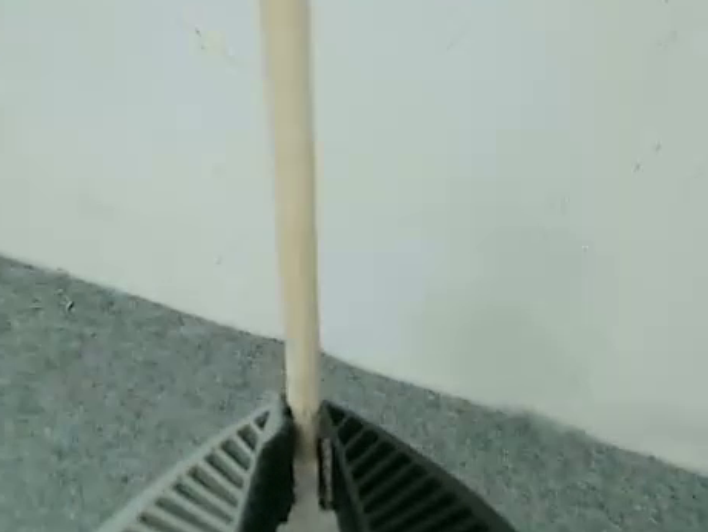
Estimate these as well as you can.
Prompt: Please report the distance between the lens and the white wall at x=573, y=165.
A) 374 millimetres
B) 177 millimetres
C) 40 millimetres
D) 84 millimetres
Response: A

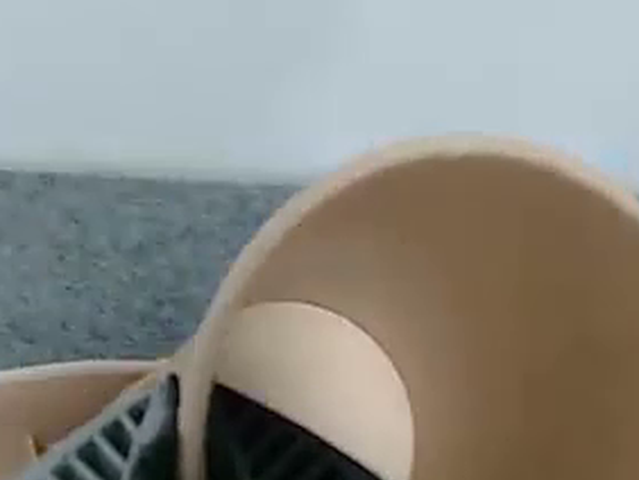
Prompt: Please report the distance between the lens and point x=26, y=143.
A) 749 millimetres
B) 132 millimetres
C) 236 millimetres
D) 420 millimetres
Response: D

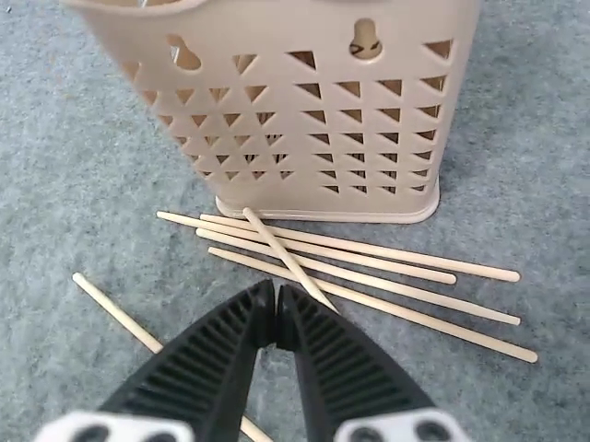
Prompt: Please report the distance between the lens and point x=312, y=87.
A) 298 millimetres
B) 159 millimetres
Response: B

